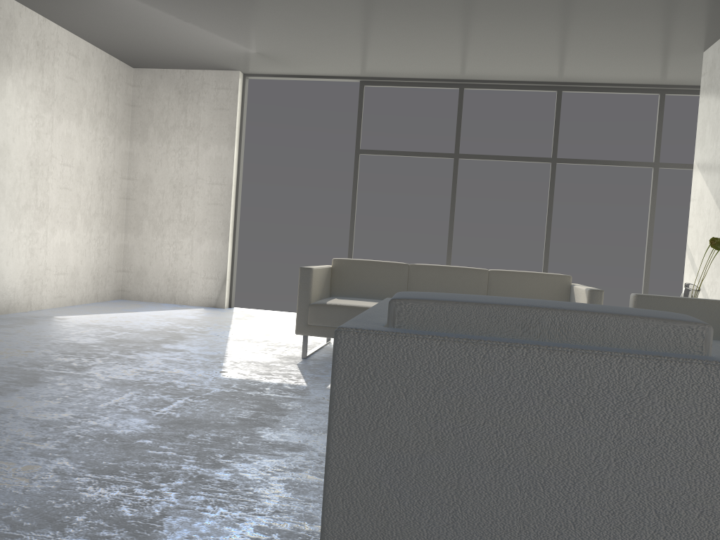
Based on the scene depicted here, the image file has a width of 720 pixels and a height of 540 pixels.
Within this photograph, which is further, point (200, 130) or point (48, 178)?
point (200, 130)

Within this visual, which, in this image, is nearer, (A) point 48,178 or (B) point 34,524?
(B) point 34,524

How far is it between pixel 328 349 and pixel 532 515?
3.45 metres

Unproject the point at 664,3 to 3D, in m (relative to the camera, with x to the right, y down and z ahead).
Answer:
(2.02, -1.77, 4.15)

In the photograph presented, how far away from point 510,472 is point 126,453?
1.47m

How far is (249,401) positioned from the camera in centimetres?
286

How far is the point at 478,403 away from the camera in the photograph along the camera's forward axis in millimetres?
1083

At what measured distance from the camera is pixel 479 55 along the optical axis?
5.49m

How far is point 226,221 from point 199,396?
390 cm

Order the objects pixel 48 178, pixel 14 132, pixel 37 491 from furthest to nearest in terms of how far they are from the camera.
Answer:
1. pixel 48 178
2. pixel 14 132
3. pixel 37 491

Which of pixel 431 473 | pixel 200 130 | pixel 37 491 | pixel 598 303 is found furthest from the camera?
pixel 200 130

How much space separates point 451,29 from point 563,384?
14.3 ft

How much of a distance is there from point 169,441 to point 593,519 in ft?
5.29

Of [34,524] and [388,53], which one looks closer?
[34,524]

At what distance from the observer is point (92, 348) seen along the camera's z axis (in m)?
3.88

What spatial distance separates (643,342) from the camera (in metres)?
1.10

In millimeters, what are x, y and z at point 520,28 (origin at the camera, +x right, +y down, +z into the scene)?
(1228, -1847, 4767)

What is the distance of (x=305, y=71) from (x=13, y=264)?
327cm

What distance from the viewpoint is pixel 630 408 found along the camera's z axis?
1.04 m

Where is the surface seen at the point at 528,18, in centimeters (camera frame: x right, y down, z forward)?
(123, -184, 456)

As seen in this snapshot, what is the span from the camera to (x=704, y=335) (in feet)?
3.56

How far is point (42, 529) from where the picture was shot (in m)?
1.52

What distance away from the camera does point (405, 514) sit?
3.64 ft
